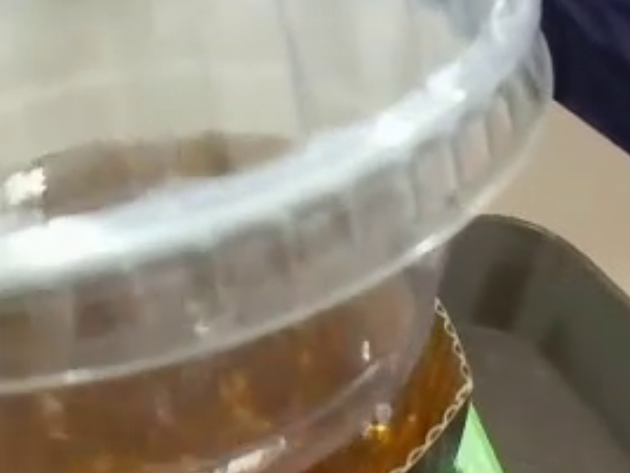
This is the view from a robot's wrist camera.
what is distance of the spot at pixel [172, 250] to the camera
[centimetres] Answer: 6.6 cm.
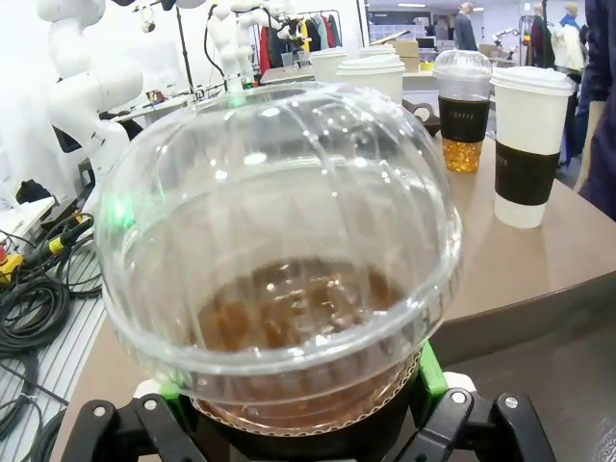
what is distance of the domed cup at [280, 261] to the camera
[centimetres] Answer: 8.1 cm.
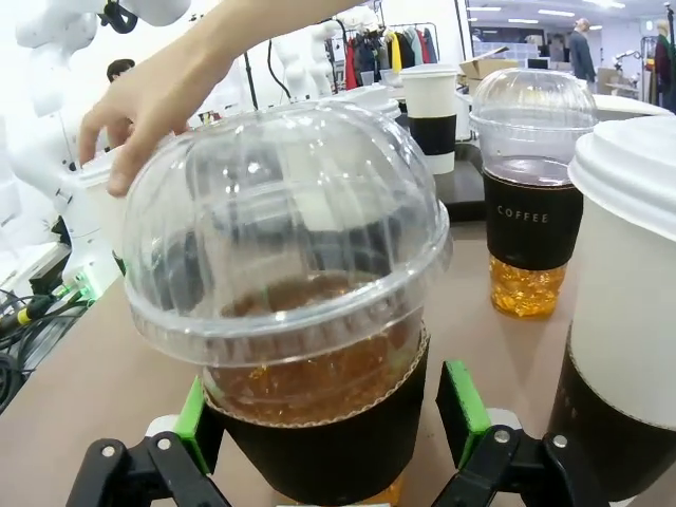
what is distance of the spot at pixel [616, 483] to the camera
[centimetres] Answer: 10.2 cm.
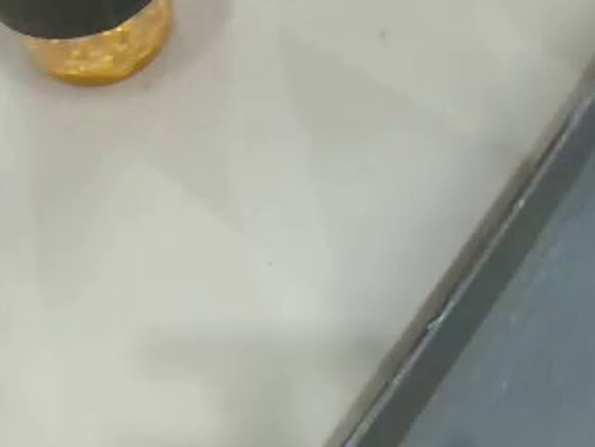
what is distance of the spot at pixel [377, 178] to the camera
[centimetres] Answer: 26.2 cm.
